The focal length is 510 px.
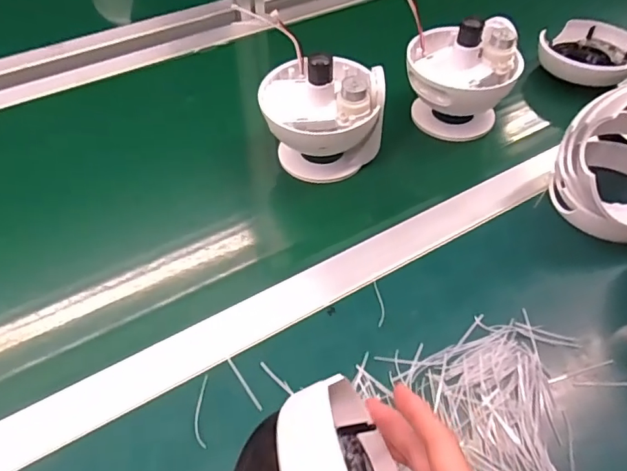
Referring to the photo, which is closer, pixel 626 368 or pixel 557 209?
pixel 626 368

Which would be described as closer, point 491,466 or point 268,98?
point 491,466

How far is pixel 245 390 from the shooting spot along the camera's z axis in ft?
1.186

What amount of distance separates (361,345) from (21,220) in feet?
1.885

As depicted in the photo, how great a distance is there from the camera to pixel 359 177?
0.605 metres

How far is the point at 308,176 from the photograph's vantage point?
532 mm

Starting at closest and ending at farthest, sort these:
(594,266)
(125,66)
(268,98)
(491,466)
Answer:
(491,466) < (594,266) < (268,98) < (125,66)

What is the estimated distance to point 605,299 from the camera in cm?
42.2

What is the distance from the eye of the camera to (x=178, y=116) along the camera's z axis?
79.5 cm

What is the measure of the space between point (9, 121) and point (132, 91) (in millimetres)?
169

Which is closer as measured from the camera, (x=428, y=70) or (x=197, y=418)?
(x=197, y=418)

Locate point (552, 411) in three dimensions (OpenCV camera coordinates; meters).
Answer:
(0.167, 0.123, 0.354)

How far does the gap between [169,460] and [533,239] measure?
35.2 cm

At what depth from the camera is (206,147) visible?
2.728 ft

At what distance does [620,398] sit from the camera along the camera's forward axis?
14.19 inches

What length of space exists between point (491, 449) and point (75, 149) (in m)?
0.662

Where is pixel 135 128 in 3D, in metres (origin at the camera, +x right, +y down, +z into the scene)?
(-0.271, -0.163, 0.770)

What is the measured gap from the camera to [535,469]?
0.326 meters

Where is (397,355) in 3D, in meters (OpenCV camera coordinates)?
(0.063, 0.090, 0.379)

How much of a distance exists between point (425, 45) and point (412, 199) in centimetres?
17.7

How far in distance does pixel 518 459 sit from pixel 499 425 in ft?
0.076

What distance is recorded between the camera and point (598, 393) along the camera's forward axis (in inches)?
14.33

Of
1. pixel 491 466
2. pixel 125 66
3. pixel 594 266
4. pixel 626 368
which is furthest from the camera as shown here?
pixel 125 66
